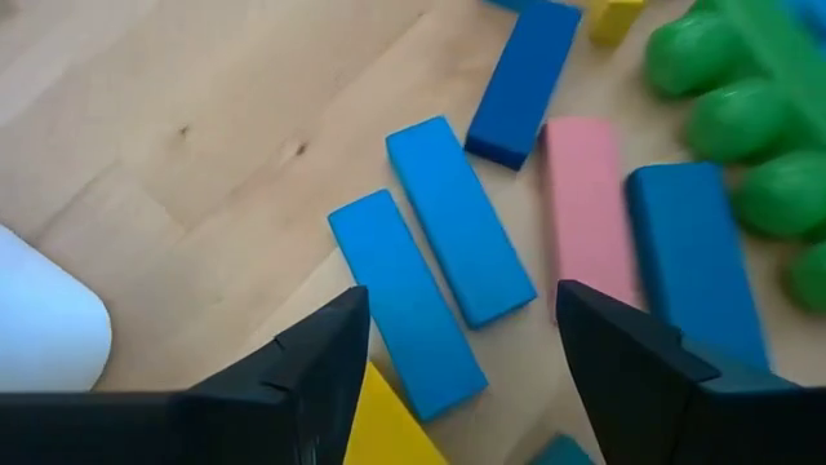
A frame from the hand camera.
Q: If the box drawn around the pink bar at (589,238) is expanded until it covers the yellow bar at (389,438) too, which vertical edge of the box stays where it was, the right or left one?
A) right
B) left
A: A)
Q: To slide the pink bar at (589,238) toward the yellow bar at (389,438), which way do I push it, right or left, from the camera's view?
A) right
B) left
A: B)
